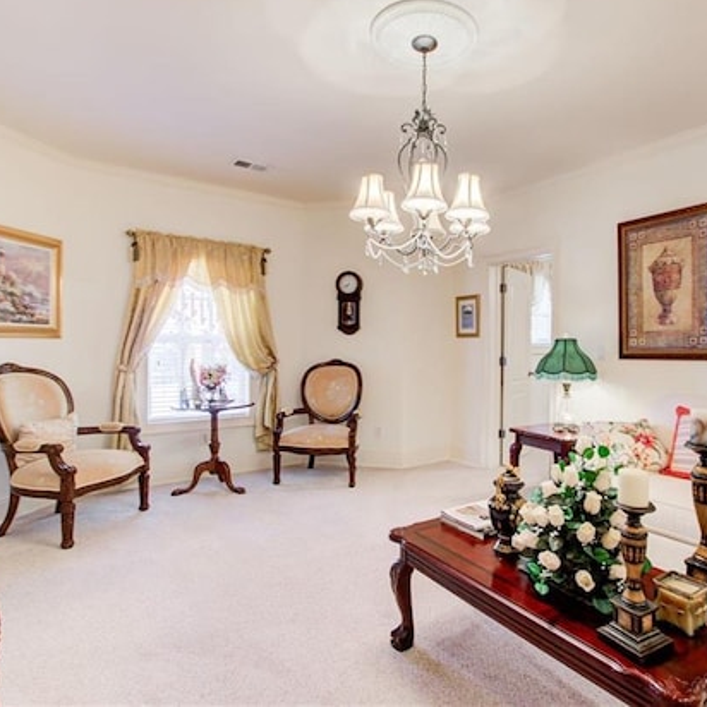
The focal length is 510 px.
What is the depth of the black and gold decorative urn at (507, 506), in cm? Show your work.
Endpoints: (510, 466), (499, 555)
Real size ≈ 34.3 cm
Size in pixels = √((510 − 499)² + (555 − 466)²) = 90 px
Depth = focal length × real size ÷ size in pixels = 510 × 34.3 ÷ 90 = 194.4 cm
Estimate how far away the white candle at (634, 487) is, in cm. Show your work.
Endpoints: (634, 467), (634, 508)
Real size ≈ 10.5 cm
Size in pixels = 508 − 467 = 41 px
Depth = focal length × real size ÷ size in pixels = 510 × 10.5 ÷ 41 = 130.6 cm
